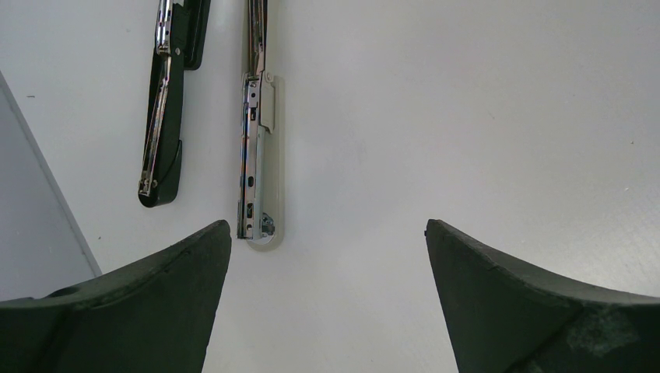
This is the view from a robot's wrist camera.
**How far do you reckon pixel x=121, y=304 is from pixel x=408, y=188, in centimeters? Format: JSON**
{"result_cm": 22.0}

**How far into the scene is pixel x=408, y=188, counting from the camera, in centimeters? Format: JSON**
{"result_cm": 26.4}

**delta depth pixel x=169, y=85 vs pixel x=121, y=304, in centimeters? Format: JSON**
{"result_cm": 23.0}

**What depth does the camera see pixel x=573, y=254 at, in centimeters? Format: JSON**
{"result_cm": 23.1}

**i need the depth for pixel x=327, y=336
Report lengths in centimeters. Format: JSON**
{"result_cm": 28.3}

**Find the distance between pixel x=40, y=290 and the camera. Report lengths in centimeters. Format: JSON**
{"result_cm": 35.8}

